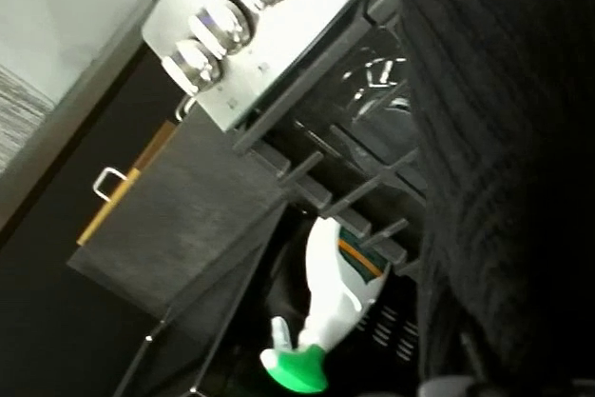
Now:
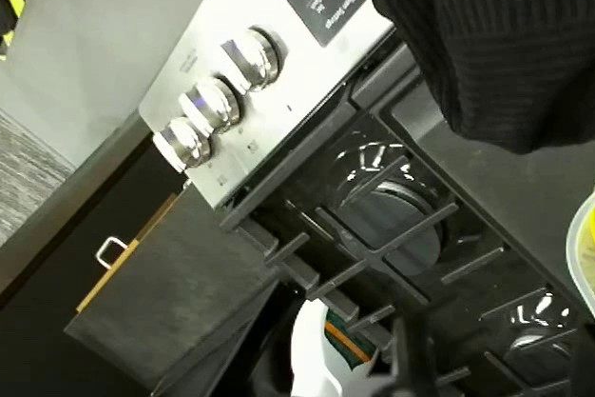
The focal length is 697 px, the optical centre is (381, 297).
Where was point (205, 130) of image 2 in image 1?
[217, 52]
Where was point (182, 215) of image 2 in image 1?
[187, 142]
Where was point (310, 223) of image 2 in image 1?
[319, 142]
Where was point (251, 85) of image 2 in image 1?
[263, 3]
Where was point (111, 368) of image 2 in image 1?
[117, 299]
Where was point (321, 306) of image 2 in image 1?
[334, 224]
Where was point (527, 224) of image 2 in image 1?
hidden
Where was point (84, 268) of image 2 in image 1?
[80, 202]
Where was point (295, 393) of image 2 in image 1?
[313, 310]
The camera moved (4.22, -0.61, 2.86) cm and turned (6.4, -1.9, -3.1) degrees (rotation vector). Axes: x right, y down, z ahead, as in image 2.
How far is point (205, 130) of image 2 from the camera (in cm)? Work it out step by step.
In image 1: (217, 52)
Lens distortion: small
With the camera's turn undone = (217, 52) rotated by (-6.4, 1.9, 3.1) degrees = (257, 130)
Disparity in x = 257 - 205 = 52 px
Pixels from centre = 257 - 381 = -124 px
Depth = (focal length × move right - pixels from centre × move ahead) / disparity = (697 × 4.22 - (-124) × 2.86) / 52 = (2941.34 - (-354.64)) / 52 = 3295.98 / 52 = 63.4 cm
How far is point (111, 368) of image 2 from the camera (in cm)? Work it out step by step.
In image 1: (117, 299)
Lens distortion: small
With the camera's turn undone = (117, 299) rotated by (-6.4, 1.9, 3.1) degrees = (140, 363)
Disparity in x = 140 - 111 = 29 px
Pixels from centre = 140 - 381 = -241 px
Depth = (focal length × move right - pixels from centre × move ahead) / disparity = (697 × 4.22 - (-241) × 2.86) / 29 = (2941.34 - (-689.26)) / 29 = 3630.6 / 29 = 125.2 cm
